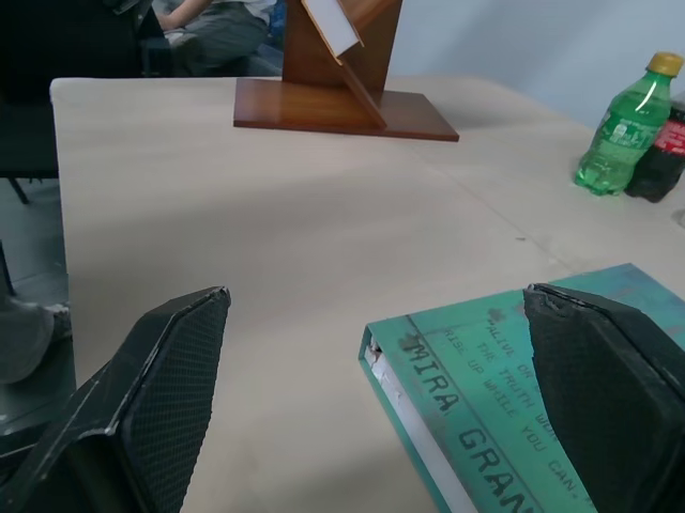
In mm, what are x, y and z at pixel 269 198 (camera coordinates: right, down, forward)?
(-67, -55, 407)

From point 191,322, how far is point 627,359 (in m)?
0.077

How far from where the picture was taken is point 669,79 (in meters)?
0.438

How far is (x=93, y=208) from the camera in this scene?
36.5 centimetres

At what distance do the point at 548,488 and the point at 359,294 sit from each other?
168 millimetres

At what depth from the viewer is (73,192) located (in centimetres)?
38.1

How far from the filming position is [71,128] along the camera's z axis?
479 mm

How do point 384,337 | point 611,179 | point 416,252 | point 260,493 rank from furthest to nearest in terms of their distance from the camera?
point 611,179 → point 416,252 → point 384,337 → point 260,493

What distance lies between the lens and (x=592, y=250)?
0.405m

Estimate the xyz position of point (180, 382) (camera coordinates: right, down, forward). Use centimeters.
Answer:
(-2.8, 2.3, 7.3)

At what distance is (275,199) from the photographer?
0.407 m

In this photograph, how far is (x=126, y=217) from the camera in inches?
14.20

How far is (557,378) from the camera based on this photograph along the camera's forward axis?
0.278 ft

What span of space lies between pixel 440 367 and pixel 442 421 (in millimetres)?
34

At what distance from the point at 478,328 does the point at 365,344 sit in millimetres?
74

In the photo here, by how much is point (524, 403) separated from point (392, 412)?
74mm

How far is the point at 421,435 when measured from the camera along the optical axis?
220mm

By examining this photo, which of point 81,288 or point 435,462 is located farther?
point 81,288

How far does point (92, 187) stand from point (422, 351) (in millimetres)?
339

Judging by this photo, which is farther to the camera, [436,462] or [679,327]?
[679,327]

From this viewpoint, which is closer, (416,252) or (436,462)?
(436,462)

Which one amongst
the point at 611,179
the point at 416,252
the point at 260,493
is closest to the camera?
the point at 260,493

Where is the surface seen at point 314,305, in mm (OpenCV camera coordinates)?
(-17, 37, 302)
